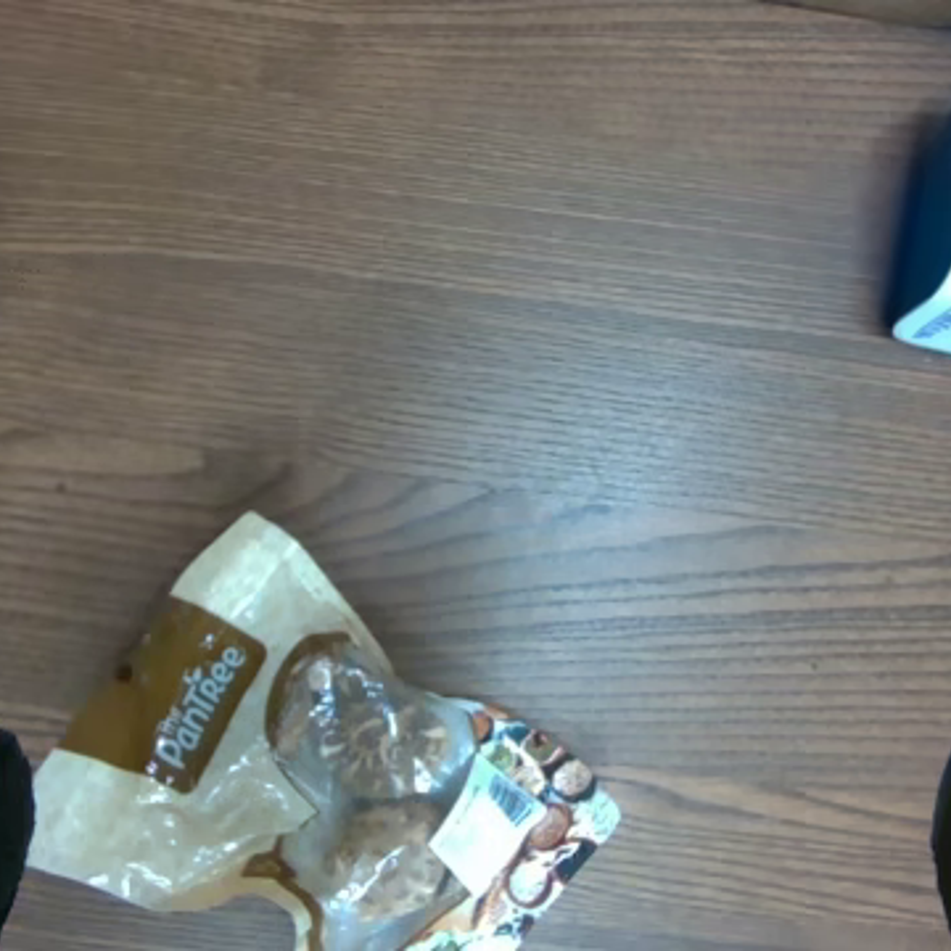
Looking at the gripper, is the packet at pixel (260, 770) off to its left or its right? left
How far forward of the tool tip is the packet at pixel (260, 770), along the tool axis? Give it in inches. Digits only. 7.6
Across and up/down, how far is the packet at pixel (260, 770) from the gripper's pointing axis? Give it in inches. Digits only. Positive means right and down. -3.5, 7.5
